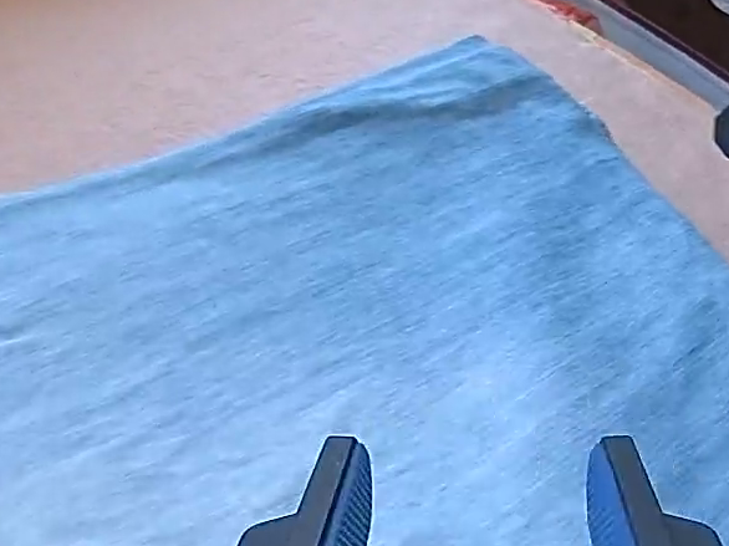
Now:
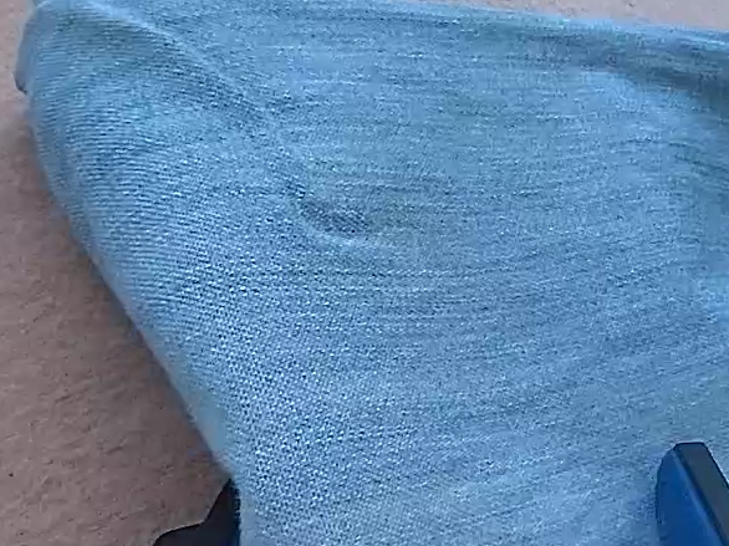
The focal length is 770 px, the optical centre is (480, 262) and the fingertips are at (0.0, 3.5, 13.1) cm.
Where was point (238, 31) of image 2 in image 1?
out of view
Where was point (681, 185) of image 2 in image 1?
[263, 235]
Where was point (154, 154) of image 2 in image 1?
out of view
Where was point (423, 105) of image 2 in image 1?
[54, 246]
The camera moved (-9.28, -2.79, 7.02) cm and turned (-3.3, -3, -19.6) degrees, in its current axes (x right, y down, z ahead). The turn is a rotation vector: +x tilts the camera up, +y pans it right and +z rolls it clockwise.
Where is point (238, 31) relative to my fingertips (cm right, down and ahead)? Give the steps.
Same point in image 1: out of view, so can't triangulate
Estimated depth ~ 13.1 cm
Right of the camera ~ -4.4 cm
Down from the camera ~ -4.2 cm
From the fingertips = (right, down, depth) - fingertips = (-4.4, -4.2, 13.1) - (0.0, 3.5, 13.1) = (-4.4, -7.7, 0.0) cm
Would the fingertips close on that exact spot? no
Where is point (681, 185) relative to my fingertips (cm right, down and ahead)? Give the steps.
Same point in image 1: (263, 235)
Lens distortion: small
With the camera's turn undone = (263, 235) rotated by (3.3, 3, 19.6) degrees = (333, 128)
Disparity in x = 333 - 681 = -348 px
Pixels from centre = 333 - 480 = -147 px
Depth = (focal length * move right - pixels from centre * move ahead) / disparity = (770 * (-9.28) - (-147) * 7.02) / (-348) = (-7145.6 - (-1031.94)) / (-348) = -6113.66 / (-348) = 17.6 cm
Right of the camera = (x - centre x) * depth / focal length = (681 - 480) * 17.6 / 770 = 4.6 cm
Down from the camera = (y - centre y) * depth / focal length = (185 - 262) * 17.6 / 770 = -1.8 cm
From the fingertips = (right, down, depth) - fingertips = (4.6, -1.8, 17.6) - (0.0, 3.5, 13.1) = (4.6, -5.3, 4.5) cm
Would the fingertips close on that exact spot? no
